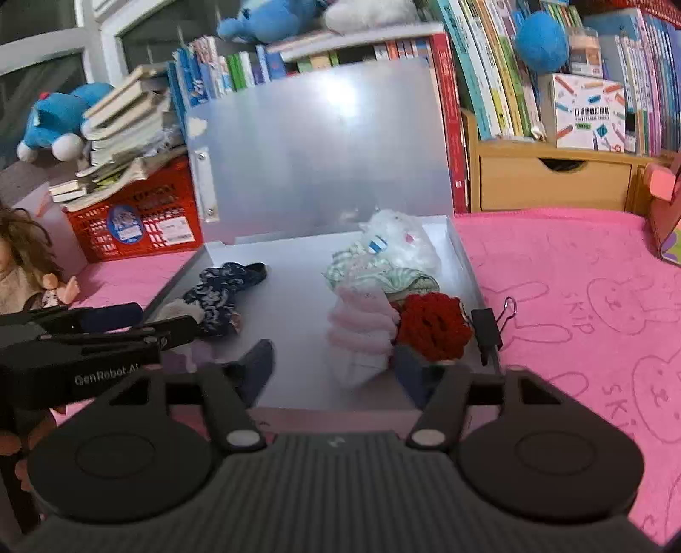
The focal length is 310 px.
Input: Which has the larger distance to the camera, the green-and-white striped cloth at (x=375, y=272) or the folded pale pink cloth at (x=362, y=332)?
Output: The green-and-white striped cloth lies farther out.
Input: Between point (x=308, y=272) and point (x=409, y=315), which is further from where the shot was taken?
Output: Point (x=308, y=272) is further.
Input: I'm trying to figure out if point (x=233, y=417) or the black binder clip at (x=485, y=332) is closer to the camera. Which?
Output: Should be point (x=233, y=417).
